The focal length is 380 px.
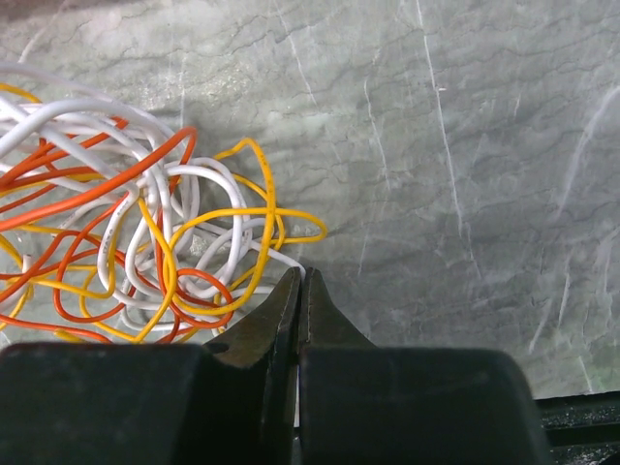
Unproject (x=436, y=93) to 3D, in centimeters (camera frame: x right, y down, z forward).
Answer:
(4.1, -4.7, 12.9)

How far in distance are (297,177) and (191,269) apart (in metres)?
0.051

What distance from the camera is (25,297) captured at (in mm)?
163

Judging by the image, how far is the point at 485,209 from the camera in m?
0.139

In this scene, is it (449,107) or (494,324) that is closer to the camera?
(449,107)

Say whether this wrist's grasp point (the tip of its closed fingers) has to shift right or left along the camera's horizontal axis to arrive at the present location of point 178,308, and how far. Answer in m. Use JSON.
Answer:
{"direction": "left", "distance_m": 0.047}

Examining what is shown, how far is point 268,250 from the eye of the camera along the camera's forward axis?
0.146 m

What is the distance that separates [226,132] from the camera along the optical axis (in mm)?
138

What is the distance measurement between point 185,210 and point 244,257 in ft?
0.094

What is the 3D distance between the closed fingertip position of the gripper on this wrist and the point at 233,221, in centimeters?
3.6

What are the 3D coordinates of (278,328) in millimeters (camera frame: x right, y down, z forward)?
(-9, 22, 87)

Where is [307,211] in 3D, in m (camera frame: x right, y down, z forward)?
(-0.004, -0.007, 0.144)

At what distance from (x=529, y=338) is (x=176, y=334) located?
142 millimetres

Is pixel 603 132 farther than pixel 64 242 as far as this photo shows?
No

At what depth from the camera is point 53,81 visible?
134mm

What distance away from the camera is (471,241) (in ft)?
0.466

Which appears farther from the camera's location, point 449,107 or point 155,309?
point 155,309

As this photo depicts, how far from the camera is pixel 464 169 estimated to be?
13.5 centimetres

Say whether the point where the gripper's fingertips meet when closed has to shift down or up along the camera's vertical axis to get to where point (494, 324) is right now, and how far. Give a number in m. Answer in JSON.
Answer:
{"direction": "down", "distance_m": 0.019}

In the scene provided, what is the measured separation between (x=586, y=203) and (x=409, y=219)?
0.063 meters

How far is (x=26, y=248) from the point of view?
6.19 inches

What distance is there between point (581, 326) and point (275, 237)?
12.5cm

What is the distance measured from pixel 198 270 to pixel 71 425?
11.1 centimetres

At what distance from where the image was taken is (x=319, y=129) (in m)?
0.136

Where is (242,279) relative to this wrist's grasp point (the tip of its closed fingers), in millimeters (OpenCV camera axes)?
(-24, 1, 1)
